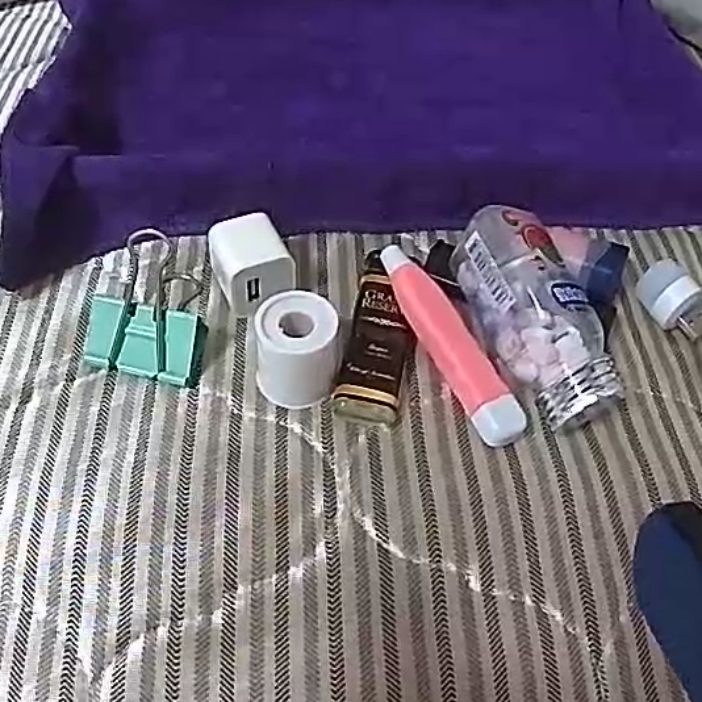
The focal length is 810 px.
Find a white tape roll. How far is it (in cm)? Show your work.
Position in the image: (296, 347)
Endpoints: (296, 289), (296, 409)
Span in pixels = 409 - 289 = 120 px
Physical span: about 4.2 cm
Distance from the camera = focal length * physical span / span in pixels = 810 * 4.2 / 120 = 28.4 cm
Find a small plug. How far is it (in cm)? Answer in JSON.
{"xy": [676, 291], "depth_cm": 29.9}
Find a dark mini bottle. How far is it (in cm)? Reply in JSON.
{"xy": [374, 345], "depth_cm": 29.3}
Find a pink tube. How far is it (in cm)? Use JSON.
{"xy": [452, 345], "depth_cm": 28.4}
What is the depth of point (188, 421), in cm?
28.1
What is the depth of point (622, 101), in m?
0.416
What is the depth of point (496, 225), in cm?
28.2
